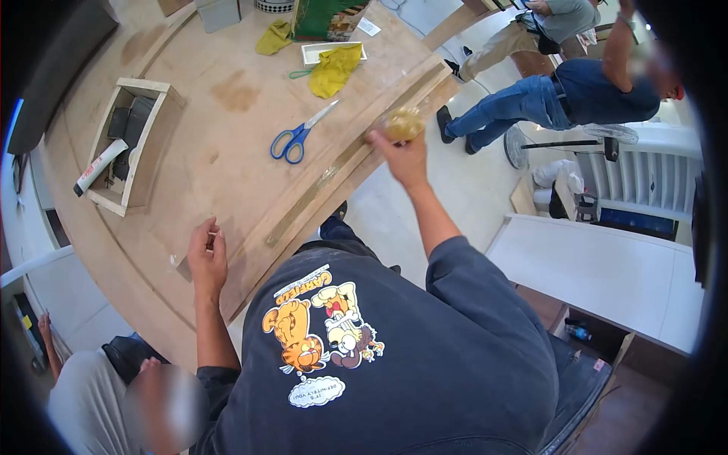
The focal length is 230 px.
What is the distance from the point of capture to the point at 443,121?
1.421 m

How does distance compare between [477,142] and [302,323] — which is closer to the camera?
[302,323]

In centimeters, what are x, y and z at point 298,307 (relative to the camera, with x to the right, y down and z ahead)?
(-7.3, 9.9, 28.1)

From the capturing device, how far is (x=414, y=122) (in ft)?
1.081

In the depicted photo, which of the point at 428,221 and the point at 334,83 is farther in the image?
the point at 334,83

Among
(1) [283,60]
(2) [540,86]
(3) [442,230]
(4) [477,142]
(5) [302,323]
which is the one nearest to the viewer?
(5) [302,323]

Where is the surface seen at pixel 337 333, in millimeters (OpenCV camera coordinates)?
(-21, 120, 252)

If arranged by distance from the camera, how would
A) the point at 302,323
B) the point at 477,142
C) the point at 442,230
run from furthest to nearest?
the point at 477,142
the point at 442,230
the point at 302,323

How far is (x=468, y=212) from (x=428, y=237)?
1.462 meters

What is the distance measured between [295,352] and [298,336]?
2.1 cm

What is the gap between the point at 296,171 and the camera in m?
0.491

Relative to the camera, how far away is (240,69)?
41.9 centimetres

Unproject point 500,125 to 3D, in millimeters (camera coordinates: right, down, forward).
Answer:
(963, -692, 1228)

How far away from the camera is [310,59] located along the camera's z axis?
0.454 m

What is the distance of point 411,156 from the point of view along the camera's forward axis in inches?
15.00

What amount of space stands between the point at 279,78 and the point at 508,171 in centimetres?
203.1

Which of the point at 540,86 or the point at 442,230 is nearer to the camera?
the point at 442,230

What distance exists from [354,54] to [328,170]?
12.41 inches

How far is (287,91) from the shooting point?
1.505 feet

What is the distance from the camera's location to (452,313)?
25.4 cm

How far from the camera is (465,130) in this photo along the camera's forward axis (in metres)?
1.304

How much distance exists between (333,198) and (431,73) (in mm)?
452

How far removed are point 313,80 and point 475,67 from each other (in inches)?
62.22
